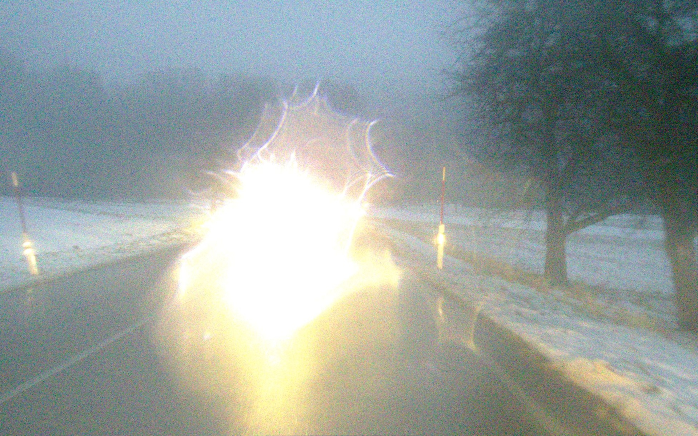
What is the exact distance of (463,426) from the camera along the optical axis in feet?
27.6

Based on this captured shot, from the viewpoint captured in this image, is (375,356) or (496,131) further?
(496,131)

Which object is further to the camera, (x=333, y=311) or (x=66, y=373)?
(x=333, y=311)

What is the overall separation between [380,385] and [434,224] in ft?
56.3

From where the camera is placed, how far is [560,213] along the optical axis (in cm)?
3216

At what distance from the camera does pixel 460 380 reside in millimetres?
10683

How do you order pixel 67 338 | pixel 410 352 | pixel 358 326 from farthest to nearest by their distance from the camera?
pixel 358 326, pixel 67 338, pixel 410 352

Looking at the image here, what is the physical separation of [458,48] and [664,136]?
3.61m

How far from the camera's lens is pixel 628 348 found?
14147 millimetres

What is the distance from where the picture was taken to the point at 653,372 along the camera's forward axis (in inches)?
432

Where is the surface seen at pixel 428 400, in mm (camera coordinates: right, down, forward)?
(632, 1441, 9688)

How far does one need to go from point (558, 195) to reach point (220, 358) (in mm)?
17356

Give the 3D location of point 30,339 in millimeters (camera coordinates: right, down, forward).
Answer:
(-3569, 1408, 14055)

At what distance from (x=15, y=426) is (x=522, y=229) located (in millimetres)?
25524

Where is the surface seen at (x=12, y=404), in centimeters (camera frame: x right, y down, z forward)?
(-254, 144, 945)

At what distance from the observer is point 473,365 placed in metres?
11.6

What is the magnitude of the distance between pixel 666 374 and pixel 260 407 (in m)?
4.54

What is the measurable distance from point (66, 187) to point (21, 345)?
1391 cm

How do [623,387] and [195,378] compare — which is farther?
[195,378]

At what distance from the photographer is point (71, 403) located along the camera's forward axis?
956 centimetres

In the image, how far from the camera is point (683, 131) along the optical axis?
19.7 metres

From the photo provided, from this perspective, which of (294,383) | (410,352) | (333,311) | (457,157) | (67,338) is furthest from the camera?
(457,157)

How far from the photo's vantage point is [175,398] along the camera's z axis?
9745mm
